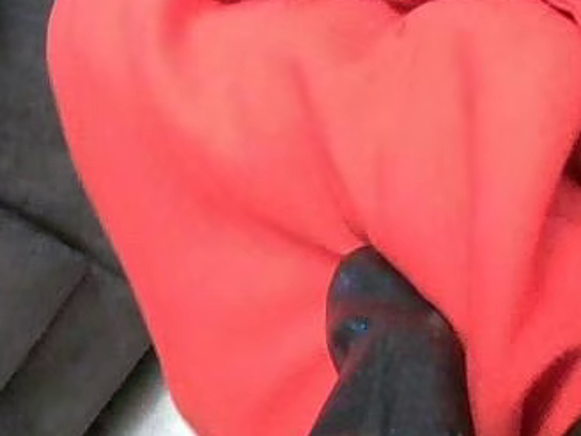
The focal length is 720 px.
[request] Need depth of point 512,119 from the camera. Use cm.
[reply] 7.0 cm
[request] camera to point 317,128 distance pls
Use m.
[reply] 0.111 m
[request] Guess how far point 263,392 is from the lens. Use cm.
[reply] 14.0 cm
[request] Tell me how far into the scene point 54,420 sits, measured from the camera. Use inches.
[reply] 33.6 in
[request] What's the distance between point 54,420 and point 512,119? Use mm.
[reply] 871 mm
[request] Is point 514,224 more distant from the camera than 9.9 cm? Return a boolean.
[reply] false
